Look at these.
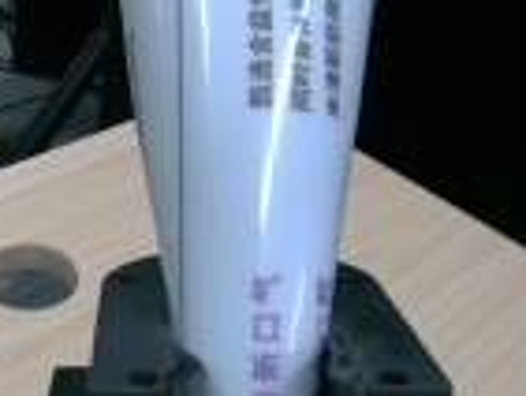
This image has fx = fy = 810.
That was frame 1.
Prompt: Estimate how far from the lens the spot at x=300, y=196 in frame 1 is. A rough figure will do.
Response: 9 cm

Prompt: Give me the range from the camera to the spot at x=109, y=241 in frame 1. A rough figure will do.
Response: 43 cm

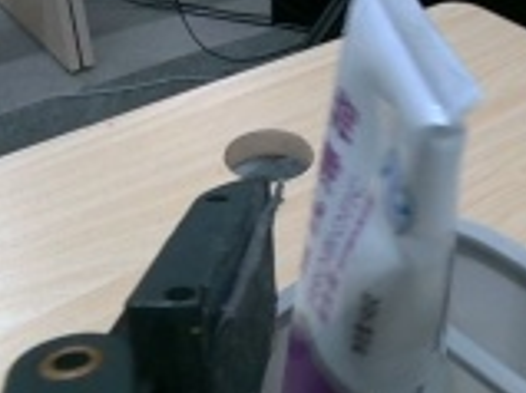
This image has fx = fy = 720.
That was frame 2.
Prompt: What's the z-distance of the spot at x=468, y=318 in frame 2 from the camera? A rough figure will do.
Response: 19 cm

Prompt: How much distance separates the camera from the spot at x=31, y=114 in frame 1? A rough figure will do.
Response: 167 cm

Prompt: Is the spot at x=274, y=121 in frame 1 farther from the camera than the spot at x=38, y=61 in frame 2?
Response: No

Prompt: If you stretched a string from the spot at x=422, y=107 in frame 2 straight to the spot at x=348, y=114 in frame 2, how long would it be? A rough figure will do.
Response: 1 cm

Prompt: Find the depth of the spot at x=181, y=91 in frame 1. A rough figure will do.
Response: 9 cm

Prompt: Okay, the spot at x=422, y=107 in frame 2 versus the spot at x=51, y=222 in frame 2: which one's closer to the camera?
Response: The spot at x=422, y=107 in frame 2

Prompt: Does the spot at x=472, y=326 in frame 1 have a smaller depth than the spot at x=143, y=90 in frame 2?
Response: Yes

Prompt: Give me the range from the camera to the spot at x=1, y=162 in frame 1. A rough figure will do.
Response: 155 cm

